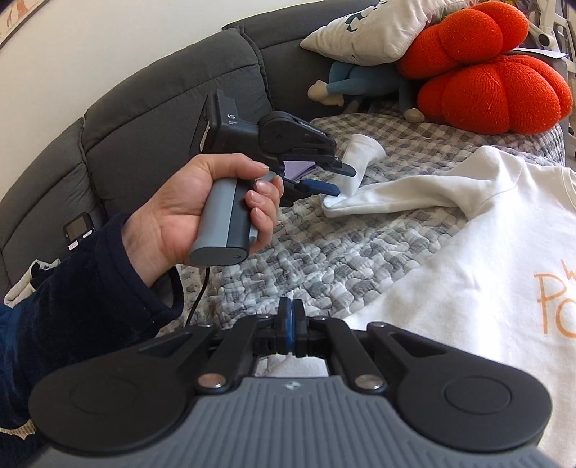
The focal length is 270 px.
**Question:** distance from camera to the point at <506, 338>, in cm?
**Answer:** Approx. 12.8 cm.

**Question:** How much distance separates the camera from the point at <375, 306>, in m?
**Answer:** Approx. 0.194 m.

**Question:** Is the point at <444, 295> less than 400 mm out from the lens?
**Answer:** Yep.

